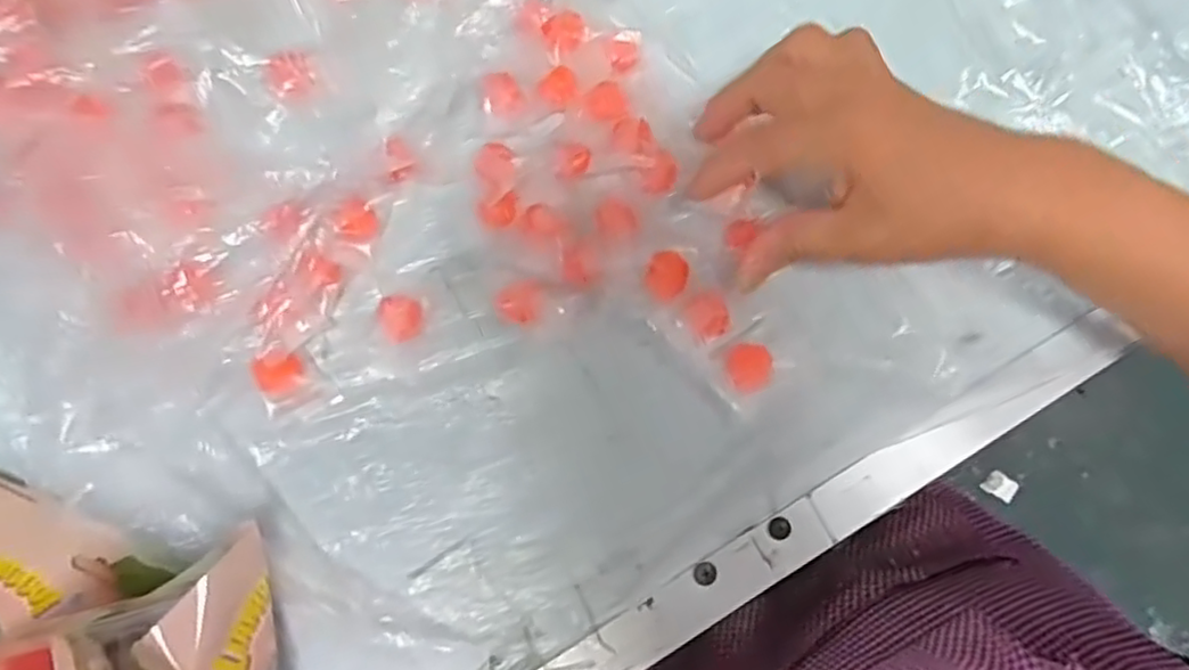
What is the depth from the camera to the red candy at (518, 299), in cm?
33.5
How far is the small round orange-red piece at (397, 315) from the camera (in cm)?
33.3
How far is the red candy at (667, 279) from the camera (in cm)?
33.5
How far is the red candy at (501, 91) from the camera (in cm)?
35.4
